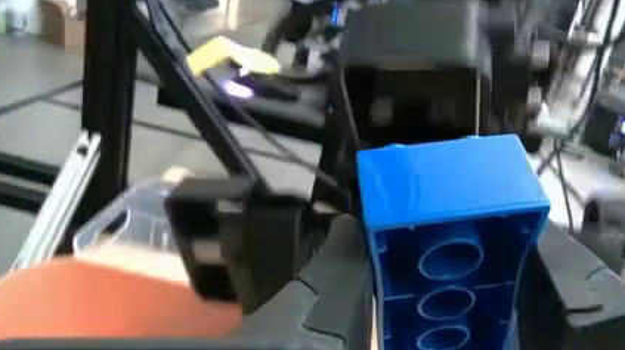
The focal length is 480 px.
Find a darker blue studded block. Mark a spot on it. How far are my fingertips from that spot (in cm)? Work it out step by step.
Where the fingertips would meet: at (415, 241), depth ≈ 10.9 cm
Darker blue studded block: at (454, 200), depth ≈ 8.0 cm
Ahead = object depth - fingertip depth = 8.0 - 10.9 = -2.9 cm
Right of the fingertips ≈ 0.4 cm
Down from the fingertips ≈ -1.2 cm
Straight-line distance = √(ahead² + right² + down²) = √((-2.9)² + 0.4² + (-1.2)²) = 3.2 cm
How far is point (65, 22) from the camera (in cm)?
361.6
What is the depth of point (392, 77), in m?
0.15
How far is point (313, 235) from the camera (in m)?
0.17
